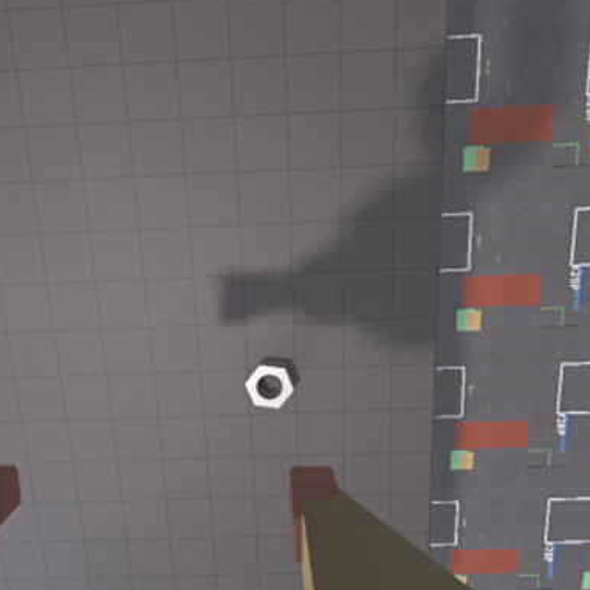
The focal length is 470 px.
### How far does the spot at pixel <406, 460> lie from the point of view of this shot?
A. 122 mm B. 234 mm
B. 234 mm

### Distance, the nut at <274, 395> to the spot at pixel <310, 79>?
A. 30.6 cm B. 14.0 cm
B. 14.0 cm

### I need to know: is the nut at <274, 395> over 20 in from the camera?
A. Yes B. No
B. No

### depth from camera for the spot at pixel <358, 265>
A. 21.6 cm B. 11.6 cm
A. 21.6 cm

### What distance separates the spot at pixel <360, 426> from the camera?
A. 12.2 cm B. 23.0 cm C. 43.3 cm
B. 23.0 cm

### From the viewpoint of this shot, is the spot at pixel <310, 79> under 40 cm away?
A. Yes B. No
A. Yes

